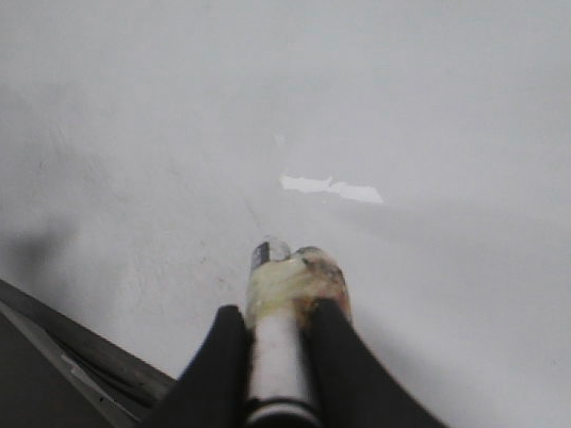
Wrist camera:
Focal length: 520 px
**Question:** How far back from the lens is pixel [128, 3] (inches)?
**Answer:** Pixel [128, 3] lies at roughly 14.3 inches from the camera.

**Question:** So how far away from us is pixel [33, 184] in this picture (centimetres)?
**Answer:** Relative to the camera, pixel [33, 184] sits at a depth of 46.4 centimetres.

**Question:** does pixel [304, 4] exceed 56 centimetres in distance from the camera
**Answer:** No.

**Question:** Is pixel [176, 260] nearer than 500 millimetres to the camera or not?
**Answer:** Yes.

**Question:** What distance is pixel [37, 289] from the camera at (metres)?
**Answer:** Measured from the camera, pixel [37, 289] is 0.479 metres away.

